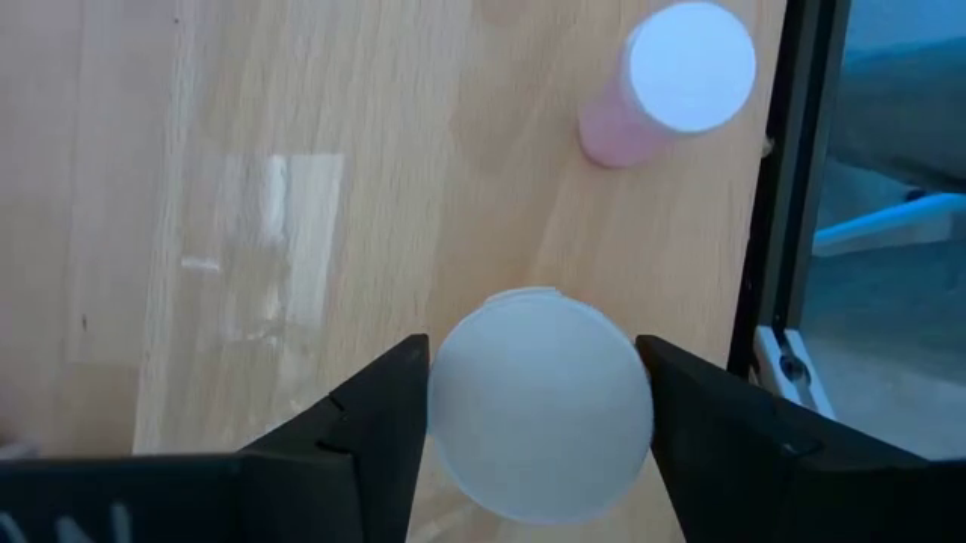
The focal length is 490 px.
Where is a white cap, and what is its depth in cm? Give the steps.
Pixel: (539, 406)
Endpoints: (436, 357), (643, 460)
Apparent span = √((643 - 436)² + (460 - 357)²) = 231 px
Actual span ≈ 4.4 cm
Depth = focal length · actual span / apparent span = 490 · 4.4 / 231 = 9.3 cm
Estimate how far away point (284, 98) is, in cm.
15.8
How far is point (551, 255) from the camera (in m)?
0.163
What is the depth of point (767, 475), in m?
0.063
